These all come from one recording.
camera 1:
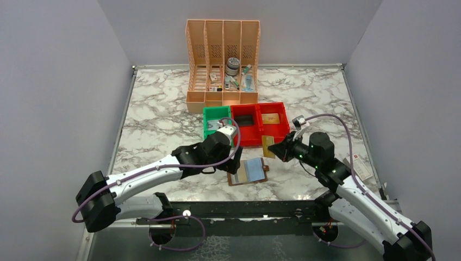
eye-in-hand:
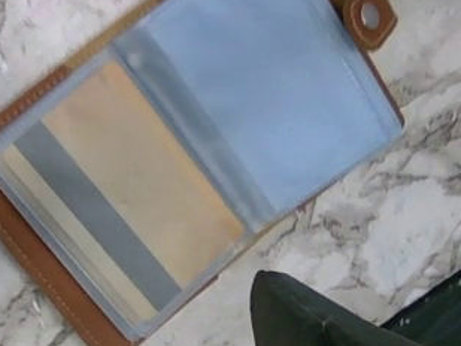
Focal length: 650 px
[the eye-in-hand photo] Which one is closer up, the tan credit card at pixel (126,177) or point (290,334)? Point (290,334)
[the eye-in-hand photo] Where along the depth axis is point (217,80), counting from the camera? 24.5 cm
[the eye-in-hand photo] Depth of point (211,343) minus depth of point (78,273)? 3.8 cm
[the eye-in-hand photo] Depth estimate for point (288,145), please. 25.6 cm
